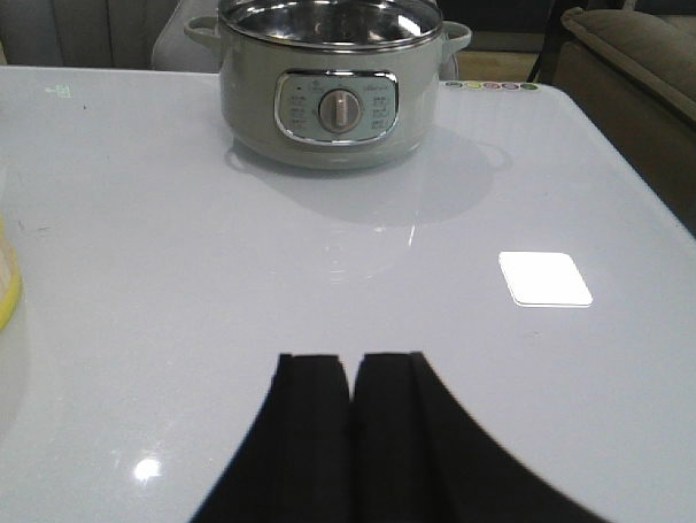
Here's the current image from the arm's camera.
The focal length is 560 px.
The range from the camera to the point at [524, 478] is 78 mm.
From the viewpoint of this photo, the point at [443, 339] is 417 mm away.
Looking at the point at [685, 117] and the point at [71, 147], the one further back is the point at [685, 117].
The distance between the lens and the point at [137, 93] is 736 mm.
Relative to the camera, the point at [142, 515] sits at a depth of 310 mm.
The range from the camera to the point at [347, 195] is 572 mm.
